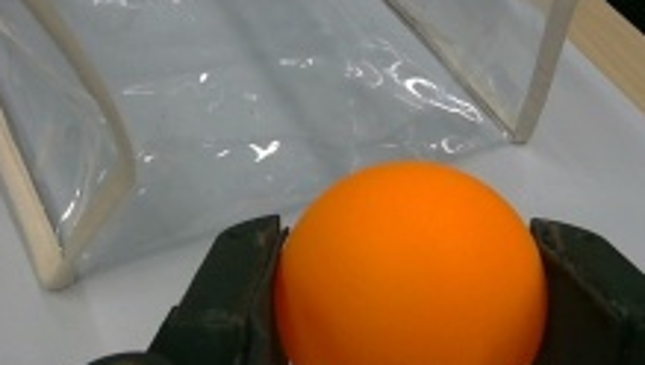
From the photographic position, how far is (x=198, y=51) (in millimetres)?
358

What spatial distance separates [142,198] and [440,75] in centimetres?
18.5

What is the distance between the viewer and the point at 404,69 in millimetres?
374

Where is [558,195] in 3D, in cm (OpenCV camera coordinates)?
(12.2, 0.7, 32.5)

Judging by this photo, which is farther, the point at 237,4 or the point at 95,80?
the point at 237,4

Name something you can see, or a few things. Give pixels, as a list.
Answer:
- clear plastic bag [216, 42]
- orange ball [410, 295]

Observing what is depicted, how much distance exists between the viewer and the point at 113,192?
22.4 centimetres

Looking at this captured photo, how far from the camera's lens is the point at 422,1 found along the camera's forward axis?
41.5 cm

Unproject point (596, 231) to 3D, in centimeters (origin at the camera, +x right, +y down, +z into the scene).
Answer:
(13.7, 2.4, 31.2)

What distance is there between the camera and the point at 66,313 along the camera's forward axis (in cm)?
24.7

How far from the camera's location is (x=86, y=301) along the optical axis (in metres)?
0.251

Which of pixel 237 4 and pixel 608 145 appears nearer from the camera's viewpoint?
pixel 608 145

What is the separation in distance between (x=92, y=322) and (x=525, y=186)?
0.214 metres

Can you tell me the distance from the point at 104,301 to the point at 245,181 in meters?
0.085

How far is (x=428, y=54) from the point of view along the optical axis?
0.387 metres

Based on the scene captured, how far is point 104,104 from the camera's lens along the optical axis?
0.642 feet

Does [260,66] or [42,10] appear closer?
[42,10]

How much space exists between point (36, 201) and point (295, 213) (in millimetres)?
109
